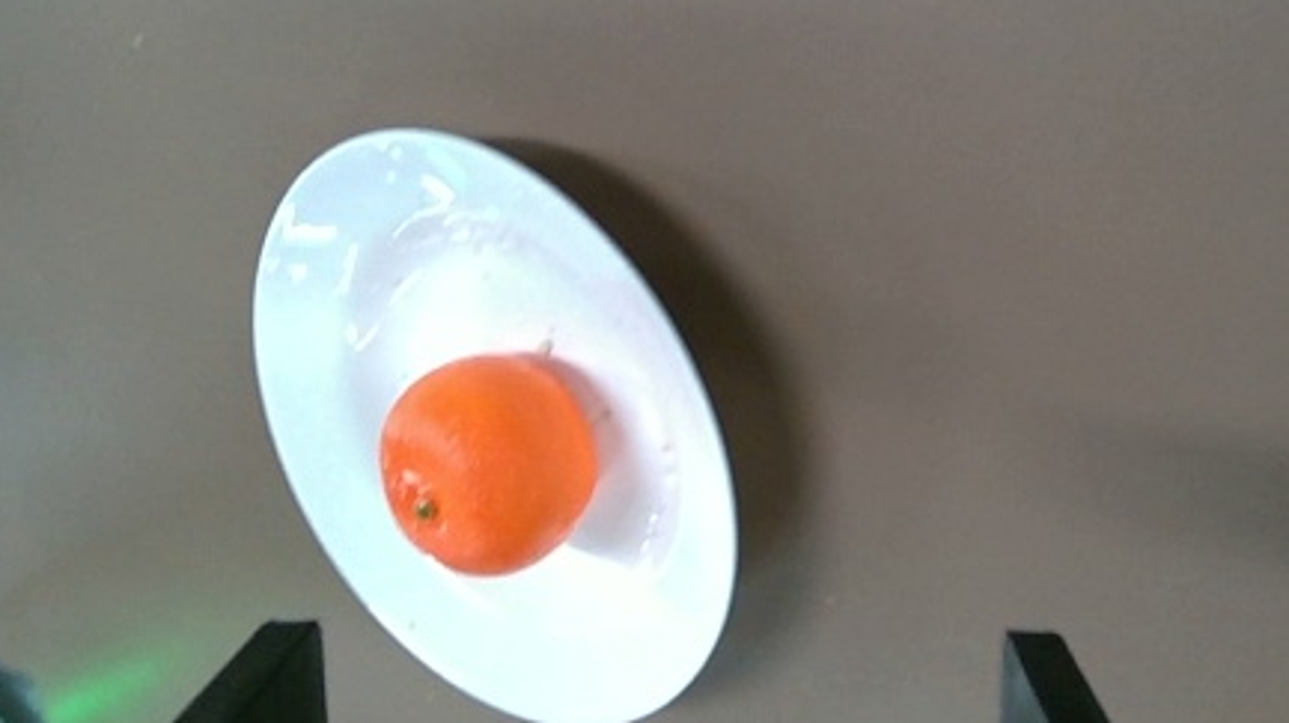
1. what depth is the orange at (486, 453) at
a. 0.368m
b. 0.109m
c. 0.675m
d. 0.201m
a. 0.368m
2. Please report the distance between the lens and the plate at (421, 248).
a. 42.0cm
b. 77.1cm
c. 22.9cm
a. 42.0cm
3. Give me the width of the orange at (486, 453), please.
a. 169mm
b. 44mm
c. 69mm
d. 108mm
c. 69mm
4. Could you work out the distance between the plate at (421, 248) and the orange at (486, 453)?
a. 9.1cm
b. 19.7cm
a. 9.1cm
